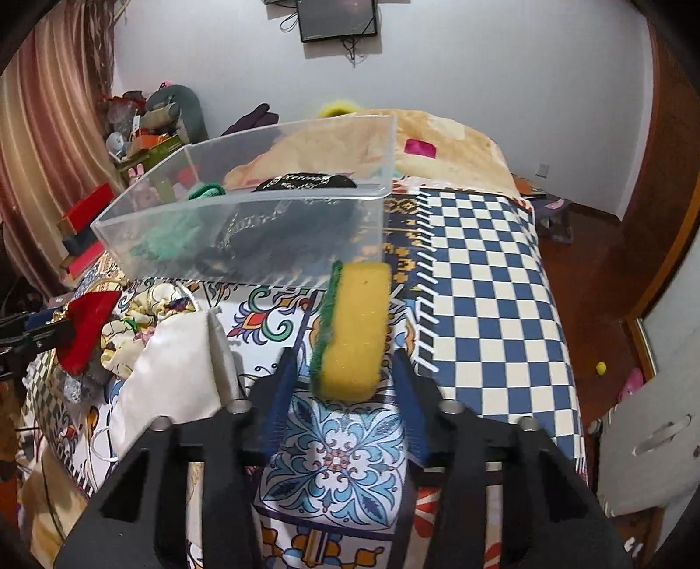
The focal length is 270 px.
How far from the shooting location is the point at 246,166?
273 millimetres

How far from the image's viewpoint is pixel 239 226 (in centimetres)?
14.1

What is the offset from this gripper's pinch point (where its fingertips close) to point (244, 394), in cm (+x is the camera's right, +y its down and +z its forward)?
(-5.3, 1.9, 0.2)

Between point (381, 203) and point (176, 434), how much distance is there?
0.119 meters

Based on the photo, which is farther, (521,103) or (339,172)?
(521,103)

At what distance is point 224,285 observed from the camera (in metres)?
0.193

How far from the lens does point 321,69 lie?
43.63 inches

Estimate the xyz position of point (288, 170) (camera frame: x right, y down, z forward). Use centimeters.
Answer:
(-5.8, -13.0, 27.0)

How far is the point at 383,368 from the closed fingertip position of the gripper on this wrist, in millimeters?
23

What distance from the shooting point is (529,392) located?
112mm

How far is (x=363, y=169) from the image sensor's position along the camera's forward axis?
255mm

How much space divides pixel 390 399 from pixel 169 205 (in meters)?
0.172

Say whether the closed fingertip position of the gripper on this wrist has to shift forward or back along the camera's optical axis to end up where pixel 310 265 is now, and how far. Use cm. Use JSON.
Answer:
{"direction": "forward", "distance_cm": 2.9}

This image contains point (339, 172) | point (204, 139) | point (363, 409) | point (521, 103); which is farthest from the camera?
point (204, 139)

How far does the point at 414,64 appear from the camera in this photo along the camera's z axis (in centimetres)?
100.6

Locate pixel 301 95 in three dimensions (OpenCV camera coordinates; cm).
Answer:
(-23.1, -111.0, 124.0)

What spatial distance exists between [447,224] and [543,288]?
3.74 inches

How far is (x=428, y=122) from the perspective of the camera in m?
0.639

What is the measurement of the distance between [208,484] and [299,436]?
3.00 inches

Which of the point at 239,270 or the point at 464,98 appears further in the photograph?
the point at 464,98

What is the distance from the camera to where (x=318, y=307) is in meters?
0.168

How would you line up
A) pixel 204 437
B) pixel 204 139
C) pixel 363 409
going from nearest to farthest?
pixel 204 437 < pixel 363 409 < pixel 204 139

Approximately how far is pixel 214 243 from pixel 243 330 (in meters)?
0.058

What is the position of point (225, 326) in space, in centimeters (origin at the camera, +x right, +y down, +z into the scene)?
(-7.7, 2.3, 16.6)

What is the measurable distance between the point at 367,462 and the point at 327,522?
1.40 inches

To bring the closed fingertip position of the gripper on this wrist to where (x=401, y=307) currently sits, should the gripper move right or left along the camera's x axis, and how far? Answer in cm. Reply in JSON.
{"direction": "right", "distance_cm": 3.5}

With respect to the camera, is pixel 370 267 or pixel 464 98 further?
pixel 464 98
